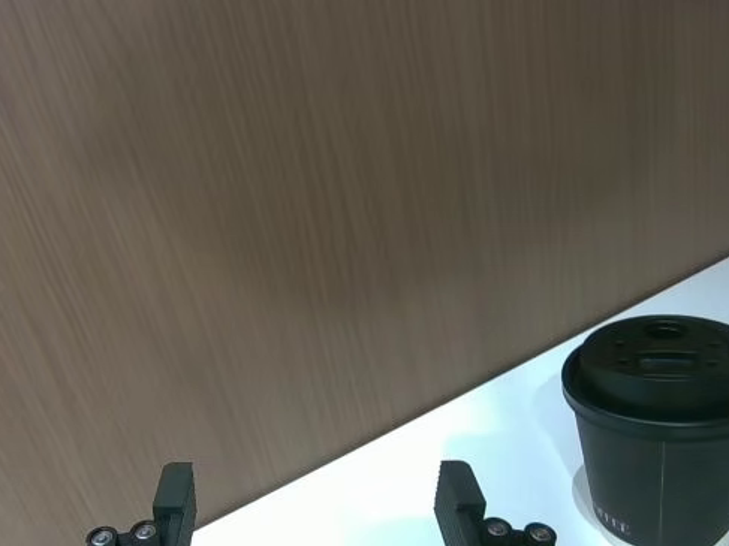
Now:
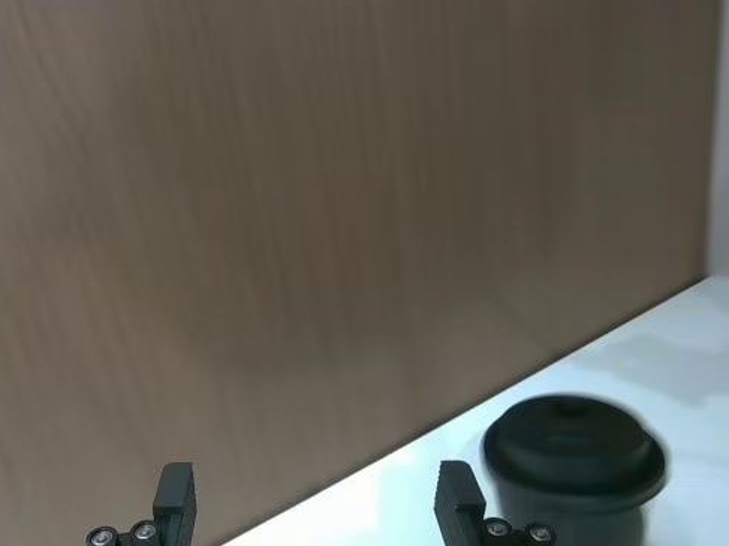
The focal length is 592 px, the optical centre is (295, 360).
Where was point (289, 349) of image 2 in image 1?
[353, 282]
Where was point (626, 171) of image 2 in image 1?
out of view
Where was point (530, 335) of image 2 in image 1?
[619, 269]
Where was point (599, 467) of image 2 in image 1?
[700, 389]
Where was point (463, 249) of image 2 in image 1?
[542, 172]
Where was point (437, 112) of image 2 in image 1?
[514, 17]
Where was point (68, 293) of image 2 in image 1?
[123, 224]
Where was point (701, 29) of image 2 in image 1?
out of view
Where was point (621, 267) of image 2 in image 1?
out of view
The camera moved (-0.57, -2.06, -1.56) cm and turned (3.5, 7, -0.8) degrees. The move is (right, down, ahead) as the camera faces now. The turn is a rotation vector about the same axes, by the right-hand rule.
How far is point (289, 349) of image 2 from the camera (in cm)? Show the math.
Match in image 1: (353, 282)
Lens distortion: small
Corrected for the turn = (353, 282) rotated by (-3.5, -7, 0.8) degrees = (281, 319)
Shift in y = 319 - 349 = -30 px
Pixels from centre = 319 - 360 = -41 px
Depth = (focal length * move down - pixels from centre * move ahead) / shift = (592 * (-2.06) - (-41) * (-1.56)) / (-30) = (-1219.52 - 63.96) / (-30) = -1283.48 / (-30) = 42.8 cm
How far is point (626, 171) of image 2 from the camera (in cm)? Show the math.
Match in image 1: out of view, so can't triangulate
Depth by eye ≈ 58.0 cm
